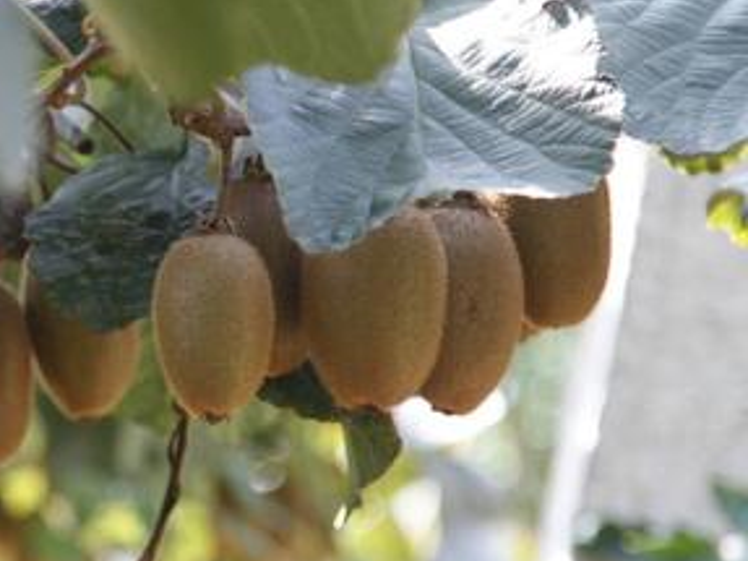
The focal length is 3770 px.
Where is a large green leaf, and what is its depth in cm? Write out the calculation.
Location: (446, 108)
Opposite edges: (274, 176), (600, 48)
Size in the image = sqrt((600 - 274)^2 + (176 - 48)^2) = 350 px
True size ≈ 9.6 cm
Depth = focal length * true size / size in the image = 3770 * 9.6 / 350 = 103.4 cm
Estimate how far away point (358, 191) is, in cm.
99.6
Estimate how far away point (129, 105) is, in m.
1.277
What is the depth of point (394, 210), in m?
0.991
